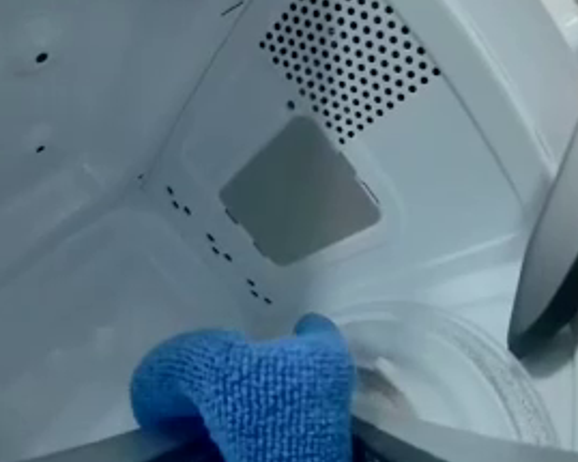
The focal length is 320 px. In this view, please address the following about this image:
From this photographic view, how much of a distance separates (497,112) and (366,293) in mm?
135

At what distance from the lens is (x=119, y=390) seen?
22.5 centimetres

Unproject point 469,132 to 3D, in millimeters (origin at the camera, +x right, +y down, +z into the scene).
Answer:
(76, -43, 124)

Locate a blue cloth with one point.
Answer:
(265, 432)

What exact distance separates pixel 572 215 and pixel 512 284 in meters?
0.070

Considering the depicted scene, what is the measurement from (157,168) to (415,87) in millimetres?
206

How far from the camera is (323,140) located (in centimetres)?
16.4

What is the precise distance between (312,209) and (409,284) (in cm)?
7.4

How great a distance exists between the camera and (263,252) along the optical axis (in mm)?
246

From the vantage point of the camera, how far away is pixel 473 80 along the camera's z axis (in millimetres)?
112

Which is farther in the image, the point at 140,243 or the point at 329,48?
the point at 140,243

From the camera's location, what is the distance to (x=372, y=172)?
160mm

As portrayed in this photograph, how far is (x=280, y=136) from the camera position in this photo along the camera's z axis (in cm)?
17.7

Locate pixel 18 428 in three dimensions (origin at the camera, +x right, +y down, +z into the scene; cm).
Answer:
(-19.2, 13.7, 16.7)

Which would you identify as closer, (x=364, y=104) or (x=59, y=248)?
(x=364, y=104)

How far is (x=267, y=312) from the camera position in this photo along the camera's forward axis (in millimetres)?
292

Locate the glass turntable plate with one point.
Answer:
(482, 381)

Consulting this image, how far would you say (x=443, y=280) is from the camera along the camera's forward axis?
16.7 centimetres

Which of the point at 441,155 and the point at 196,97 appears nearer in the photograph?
the point at 441,155
